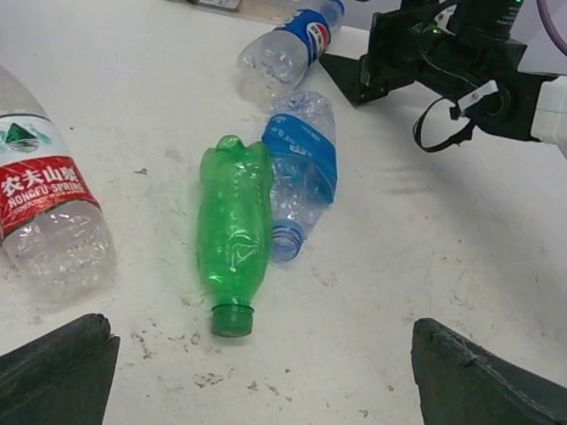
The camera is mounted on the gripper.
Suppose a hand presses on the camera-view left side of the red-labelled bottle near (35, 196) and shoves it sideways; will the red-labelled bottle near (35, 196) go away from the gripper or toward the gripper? toward the gripper
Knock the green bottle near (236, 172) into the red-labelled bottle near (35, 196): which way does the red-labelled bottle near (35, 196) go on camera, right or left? left
